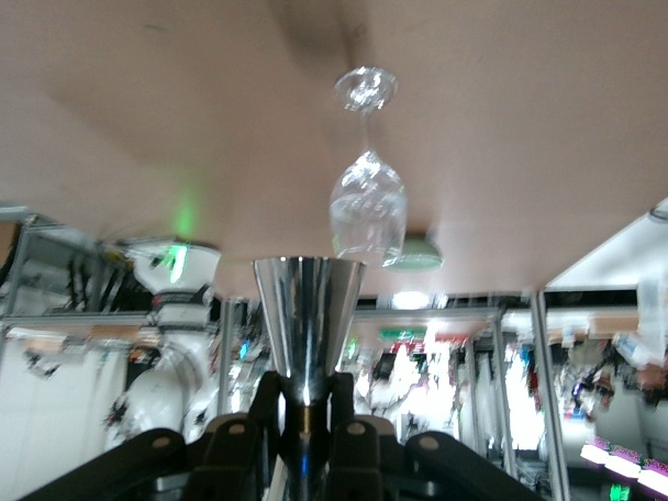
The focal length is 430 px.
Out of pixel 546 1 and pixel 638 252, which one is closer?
pixel 546 1

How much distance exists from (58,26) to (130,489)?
17.56 inches

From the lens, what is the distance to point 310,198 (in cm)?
77.4

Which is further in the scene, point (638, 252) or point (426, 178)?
point (638, 252)

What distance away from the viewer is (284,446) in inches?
5.58

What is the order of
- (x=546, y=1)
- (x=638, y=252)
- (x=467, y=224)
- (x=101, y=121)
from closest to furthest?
(x=546, y=1) → (x=101, y=121) → (x=467, y=224) → (x=638, y=252)

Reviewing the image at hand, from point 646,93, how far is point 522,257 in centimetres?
72.3

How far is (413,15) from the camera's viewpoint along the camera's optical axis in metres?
0.380

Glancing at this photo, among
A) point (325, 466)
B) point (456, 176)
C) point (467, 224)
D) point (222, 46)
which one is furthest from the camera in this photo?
point (467, 224)

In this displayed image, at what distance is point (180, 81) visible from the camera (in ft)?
1.530

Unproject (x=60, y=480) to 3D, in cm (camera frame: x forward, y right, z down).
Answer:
(9.6, -6.2, 5.3)

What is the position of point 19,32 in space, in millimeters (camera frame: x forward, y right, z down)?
(398, -296, -205)

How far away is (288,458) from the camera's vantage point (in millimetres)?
139

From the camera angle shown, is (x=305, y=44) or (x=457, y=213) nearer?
(x=305, y=44)

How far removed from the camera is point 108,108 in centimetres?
51.0

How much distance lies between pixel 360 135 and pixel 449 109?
0.392 ft

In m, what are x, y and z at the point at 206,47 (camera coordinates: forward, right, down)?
(0.418, -0.126, -0.200)

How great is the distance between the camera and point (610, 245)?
3.575 feet

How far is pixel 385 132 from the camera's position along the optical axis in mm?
564

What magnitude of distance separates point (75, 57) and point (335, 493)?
0.498m

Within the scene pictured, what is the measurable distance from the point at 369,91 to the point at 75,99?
343mm

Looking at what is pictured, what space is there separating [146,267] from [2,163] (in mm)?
440

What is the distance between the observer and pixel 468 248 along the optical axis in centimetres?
107.9
